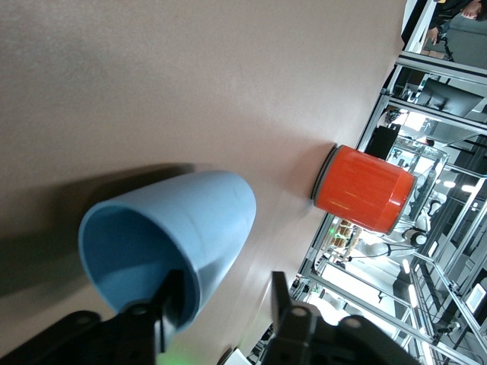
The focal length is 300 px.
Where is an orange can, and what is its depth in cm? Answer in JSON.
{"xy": [366, 190], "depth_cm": 68.5}
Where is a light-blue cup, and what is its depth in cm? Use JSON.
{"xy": [188, 222], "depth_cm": 14.7}
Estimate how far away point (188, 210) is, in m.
0.154
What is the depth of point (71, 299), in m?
0.170
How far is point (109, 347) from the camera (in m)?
0.104
